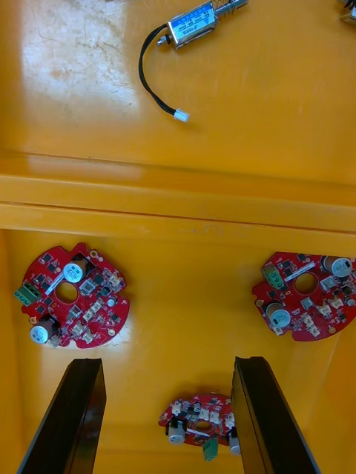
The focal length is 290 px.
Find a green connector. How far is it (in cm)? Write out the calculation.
Position in the image: (209, 449)
Edges: (202, 449), (217, 449)
Size in the image = 217 - 202 = 15 px
Real size ≈ 1.6 cm
Depth = focal length · real size / size in the image = 290 · 1.6 / 15 = 30.9 cm
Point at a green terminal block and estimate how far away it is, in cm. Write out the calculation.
Position in the image: (26, 293)
Edges: (20, 287), (35, 301)
Size in the image = √((35 - 20)² + (301 - 287)²) = 21 px
Real size ≈ 1.6 cm
Depth = focal length · real size / size in the image = 290 · 1.6 / 21 = 22.1 cm
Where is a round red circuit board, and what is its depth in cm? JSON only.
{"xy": [204, 417], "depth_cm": 27.5}
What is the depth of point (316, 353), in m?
0.277
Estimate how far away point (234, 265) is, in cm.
24.6
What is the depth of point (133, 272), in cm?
24.4
